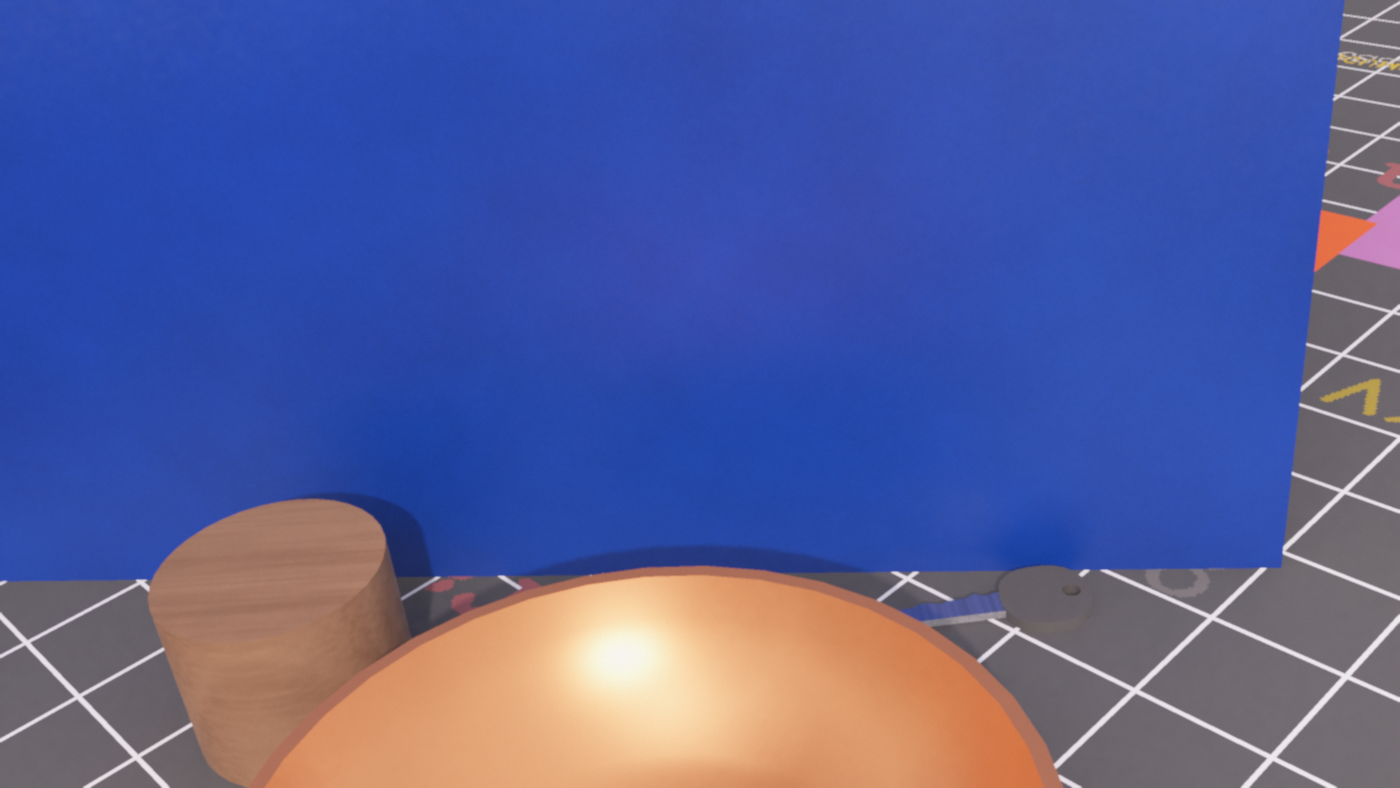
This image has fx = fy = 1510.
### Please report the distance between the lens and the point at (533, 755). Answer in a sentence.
Relative to the camera, the point at (533, 755) sits at a depth of 11.5 inches.

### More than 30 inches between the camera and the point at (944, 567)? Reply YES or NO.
NO

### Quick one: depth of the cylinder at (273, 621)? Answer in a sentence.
The depth of the cylinder at (273, 621) is 11.6 inches.

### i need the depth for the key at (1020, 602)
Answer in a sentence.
The key at (1020, 602) has a depth from the camera of 13.0 inches.

